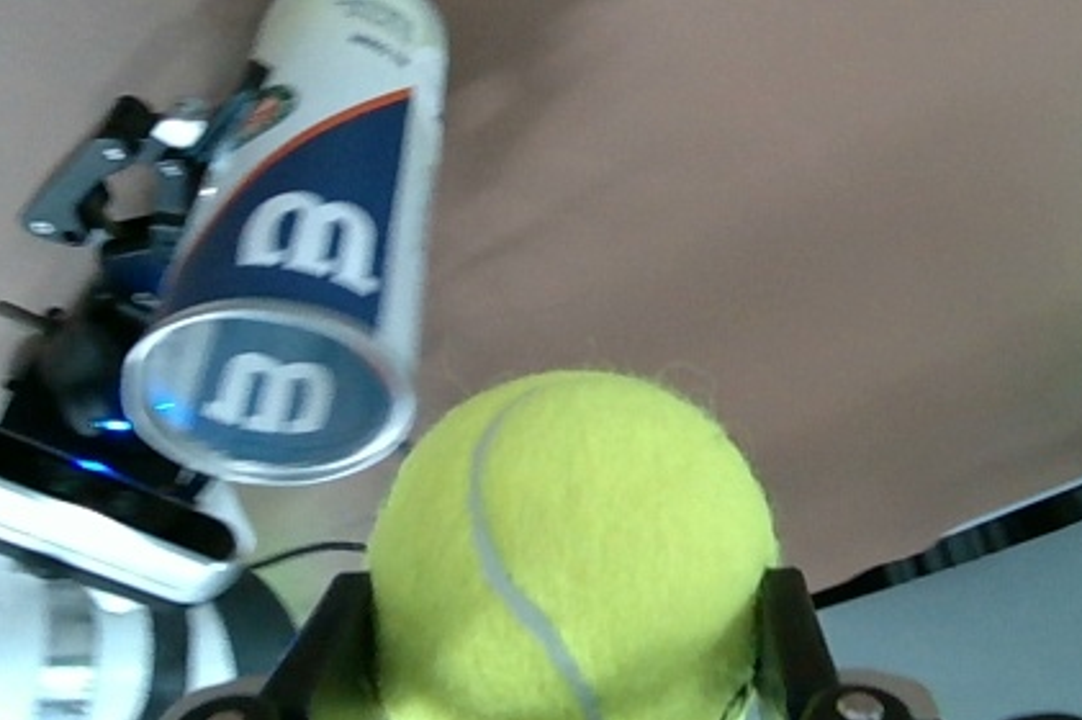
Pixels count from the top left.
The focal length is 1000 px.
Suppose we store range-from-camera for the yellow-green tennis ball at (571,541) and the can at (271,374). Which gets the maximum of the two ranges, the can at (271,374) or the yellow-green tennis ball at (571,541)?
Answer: the can
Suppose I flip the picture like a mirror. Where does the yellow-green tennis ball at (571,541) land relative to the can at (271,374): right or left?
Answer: left
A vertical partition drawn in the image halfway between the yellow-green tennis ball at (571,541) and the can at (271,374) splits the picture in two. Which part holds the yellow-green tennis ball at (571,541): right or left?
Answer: right
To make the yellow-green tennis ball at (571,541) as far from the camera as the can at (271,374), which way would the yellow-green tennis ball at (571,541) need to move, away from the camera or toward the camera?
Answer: away from the camera
